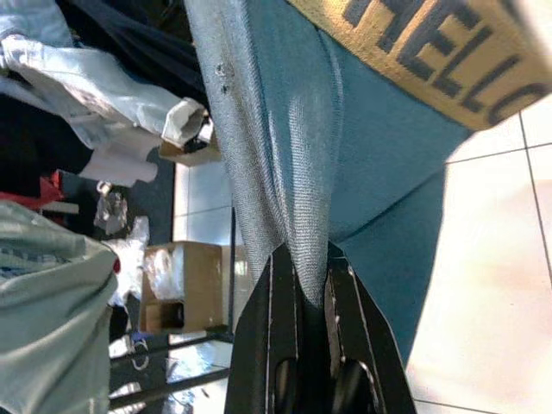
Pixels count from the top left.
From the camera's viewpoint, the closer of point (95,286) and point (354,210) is point (354,210).
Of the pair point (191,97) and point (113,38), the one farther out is point (191,97).
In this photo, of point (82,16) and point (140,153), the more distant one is point (140,153).
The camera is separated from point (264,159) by 9.9 cm.
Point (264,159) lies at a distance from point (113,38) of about 48.5 cm.
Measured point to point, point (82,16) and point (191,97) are 17.4 cm apart.
